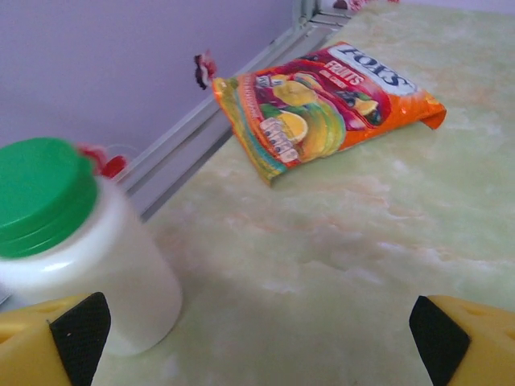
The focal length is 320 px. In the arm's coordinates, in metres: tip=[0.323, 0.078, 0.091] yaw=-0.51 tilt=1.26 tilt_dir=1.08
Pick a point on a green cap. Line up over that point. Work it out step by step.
Green cap: pixel (43, 194)
Going straight down, the gripper lands at: (270, 363)
Error right in the image ≈ -0.061 m
Error up in the image ≈ 0.017 m
Image right, in the arm's axes = (cos(yaw), sin(yaw)) = (cos(-0.51), sin(-0.51)) = (0.873, -0.488)
Image up, in the arm's axes = (-sin(yaw), cos(yaw)) = (0.488, 0.873)
Move = error right × image right + error up × image up = -0.061 × (0.873, -0.488) + 0.017 × (0.488, 0.873) = (-0.045, 0.045) m
Target = tip + move = (0.323, 0.078) + (-0.045, 0.045) = (0.278, 0.123) m
Length of the move = √((-0.045)² + 0.045²) = 0.064 m
Lined up to begin with (within 0.02 m)? 0.064 ≥ 0.02, so no
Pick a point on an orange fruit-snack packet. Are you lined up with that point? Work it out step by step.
Orange fruit-snack packet: pixel (322, 104)
Going straight down, the gripper lands at: (270, 363)
Error right in the image ≈ 0.042 m
Error up in the image ≈ 0.165 m
Image right, in the arm's axes = (cos(yaw), sin(yaw)) = (cos(-0.51), sin(-0.51)) = (0.873, -0.488)
Image up, in the arm's axes = (-sin(yaw), cos(yaw)) = (0.488, 0.873)
Move = error right × image right + error up × image up = 0.042 × (0.873, -0.488) + 0.165 × (0.488, 0.873) = (0.117, 0.124) m
Target = tip + move = (0.323, 0.078) + (0.117, 0.124) = (0.440, 0.202) m
Length of the move = √(0.117² + 0.124²) = 0.170 m
Lined up (within 0.02 m)? 0.170 ≥ 0.02, so no
